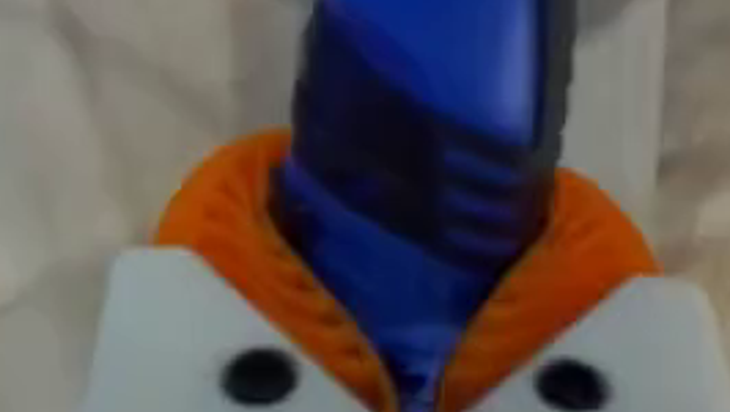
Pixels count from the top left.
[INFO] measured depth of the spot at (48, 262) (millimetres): 278
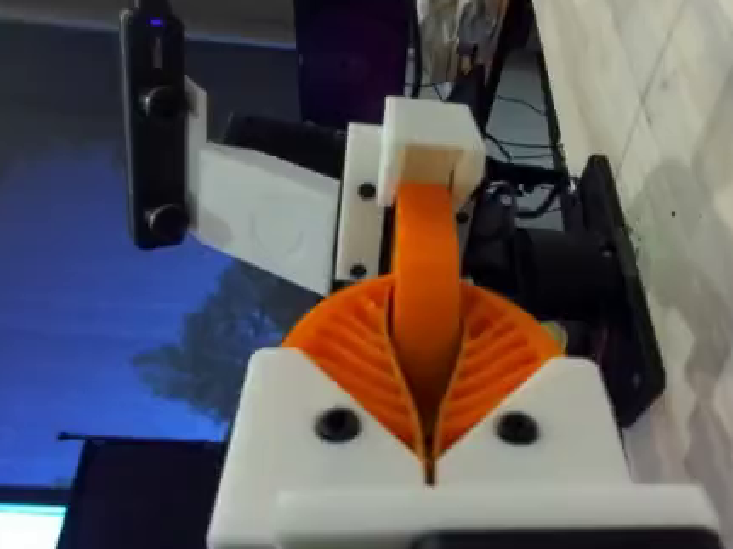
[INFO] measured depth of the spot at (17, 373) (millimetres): 2186
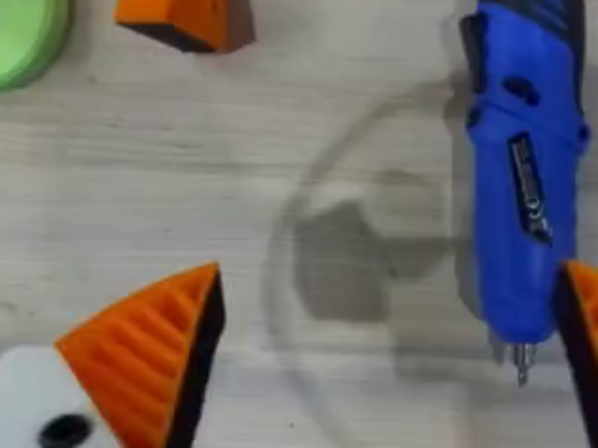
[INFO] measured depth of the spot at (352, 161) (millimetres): 345
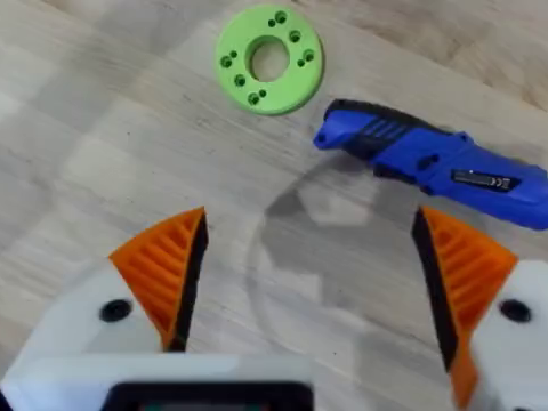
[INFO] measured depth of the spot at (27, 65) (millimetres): 399
